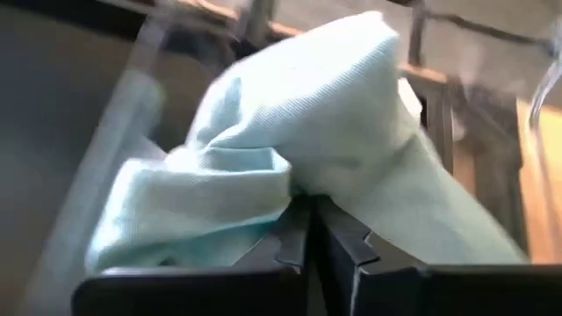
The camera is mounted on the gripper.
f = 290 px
How far is the pale mint towel at [290, 179] from me, looking through this camera?
0.10 m
Per the end effector's camera, does it need to go up or down to point at the pale mint towel at [290, 179]?
up
